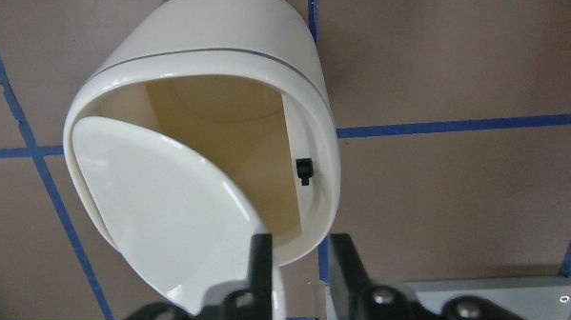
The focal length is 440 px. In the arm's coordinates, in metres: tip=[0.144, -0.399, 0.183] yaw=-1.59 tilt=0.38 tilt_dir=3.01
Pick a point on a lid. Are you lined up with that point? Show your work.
Lid: at (180, 221)
Where the gripper would land: (298, 179)
Gap right in the image: about -0.058 m
Gap up in the image: about -0.025 m
Image right, in the arm's axes = (cos(yaw), sin(yaw)) = (cos(-1.59), sin(-1.59)) = (-0.019, -1.000)
Image up, in the arm's axes = (-sin(yaw), cos(yaw)) = (1.000, -0.019)
Move = gap right * image right + gap up * image up = -0.058 * (-0.019, -1.000) + (-0.025) * (1.000, -0.019) = (-0.024, 0.058) m
New position = tip + move = (0.144, -0.399) + (-0.024, 0.058) = (0.120, -0.341) m
Length of the move = sqrt((-0.024)^2 + 0.058^2) = 0.063 m
Lined up (within 0.02 m)? 0.063 >= 0.02, so no
